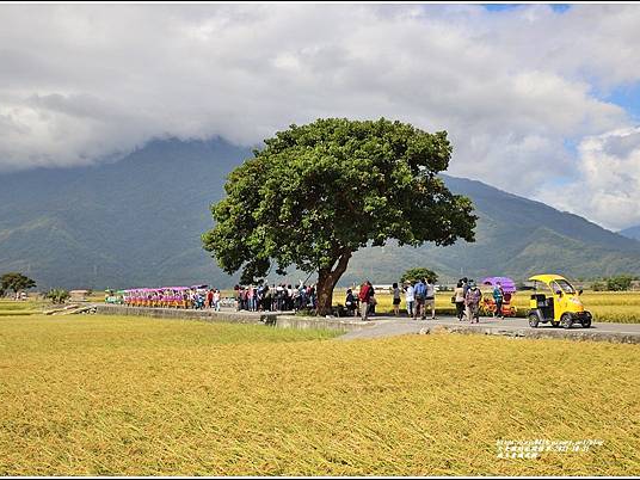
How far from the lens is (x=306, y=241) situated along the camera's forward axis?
29323 mm

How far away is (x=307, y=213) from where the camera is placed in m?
29.3

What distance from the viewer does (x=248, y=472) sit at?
21.9ft

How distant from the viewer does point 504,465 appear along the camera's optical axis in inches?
267

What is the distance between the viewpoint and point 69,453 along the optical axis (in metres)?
7.40

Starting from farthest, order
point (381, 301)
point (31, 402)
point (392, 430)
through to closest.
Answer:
point (381, 301)
point (31, 402)
point (392, 430)

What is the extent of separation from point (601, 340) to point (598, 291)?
53.7 m

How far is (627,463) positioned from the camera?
6.80m

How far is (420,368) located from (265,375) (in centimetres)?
298

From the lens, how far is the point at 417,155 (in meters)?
30.1

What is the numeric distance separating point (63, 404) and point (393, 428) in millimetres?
4970

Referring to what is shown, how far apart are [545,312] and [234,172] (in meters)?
17.0

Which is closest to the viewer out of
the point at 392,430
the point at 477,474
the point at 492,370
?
the point at 477,474

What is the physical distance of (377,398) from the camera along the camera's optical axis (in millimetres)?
10201

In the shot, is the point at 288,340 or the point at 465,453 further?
the point at 288,340

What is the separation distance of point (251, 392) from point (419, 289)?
50.9ft

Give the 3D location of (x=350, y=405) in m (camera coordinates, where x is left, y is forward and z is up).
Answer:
(-0.43, 9.65, -2.34)

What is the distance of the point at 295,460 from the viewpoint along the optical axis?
701 centimetres

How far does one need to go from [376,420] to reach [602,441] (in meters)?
2.63

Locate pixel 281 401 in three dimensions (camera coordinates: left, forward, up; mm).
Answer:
(567, 9962, -2364)

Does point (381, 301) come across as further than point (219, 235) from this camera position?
Yes

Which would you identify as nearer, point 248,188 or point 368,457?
point 368,457

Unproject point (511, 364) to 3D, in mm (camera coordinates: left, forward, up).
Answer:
(-3684, 13170, -2399)
